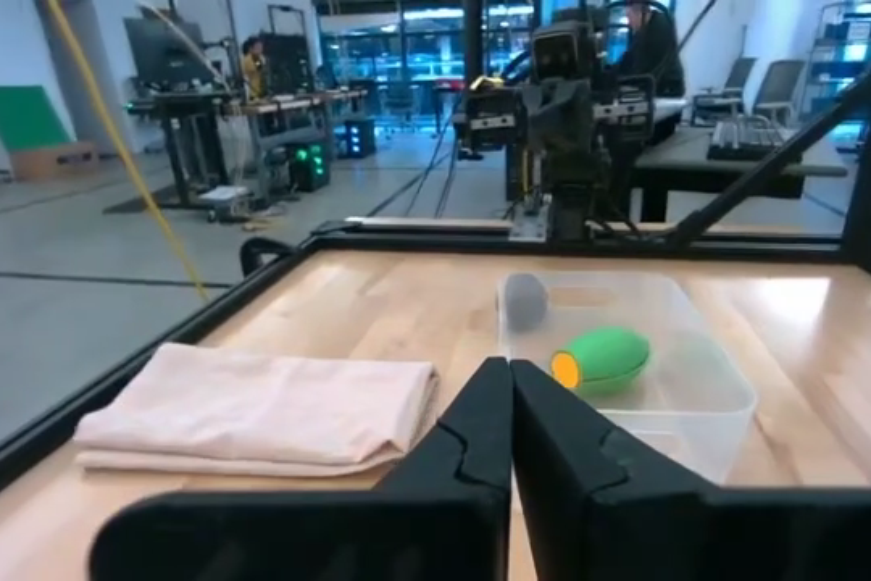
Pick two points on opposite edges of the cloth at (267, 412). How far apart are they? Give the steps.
Actual span ≈ 22.2 cm
Edge pixels: (112, 404), (421, 421)
Span in the image = √((421 - 112)² + (421 - 404)²) = 309 px
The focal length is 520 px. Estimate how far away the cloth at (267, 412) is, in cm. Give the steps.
Depth = focal length × actual span / span in the image = 520 × 22.2 / 309 = 37.4 cm
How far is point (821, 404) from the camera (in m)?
0.387
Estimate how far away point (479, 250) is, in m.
0.718
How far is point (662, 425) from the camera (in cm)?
26.3
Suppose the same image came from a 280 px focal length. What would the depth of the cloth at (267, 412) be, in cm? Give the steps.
Depth = focal length × actual span / span in the image = 280 × 22.2 / 309 = 20.1 cm
